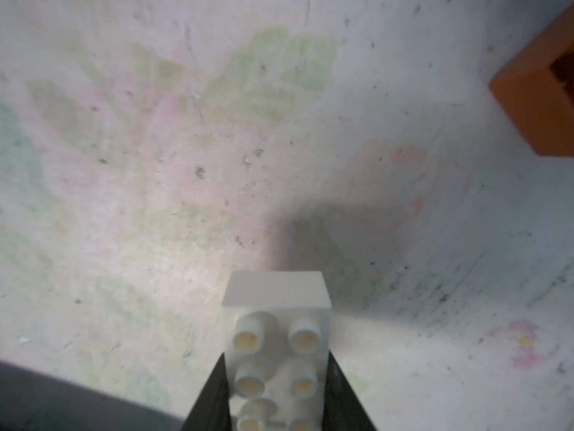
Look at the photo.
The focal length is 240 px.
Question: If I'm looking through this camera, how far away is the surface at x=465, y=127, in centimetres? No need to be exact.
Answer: 10 centimetres or so.

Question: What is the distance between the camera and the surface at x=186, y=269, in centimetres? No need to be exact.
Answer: Somewhere near 11 centimetres.

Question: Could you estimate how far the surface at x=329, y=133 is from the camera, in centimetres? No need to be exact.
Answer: Looks like 10 centimetres.

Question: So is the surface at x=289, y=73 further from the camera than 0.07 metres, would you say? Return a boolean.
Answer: true

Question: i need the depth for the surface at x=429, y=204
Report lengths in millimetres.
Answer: Close to 102 millimetres.

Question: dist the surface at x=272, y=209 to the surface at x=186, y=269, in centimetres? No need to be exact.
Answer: Straight line: 5 centimetres.

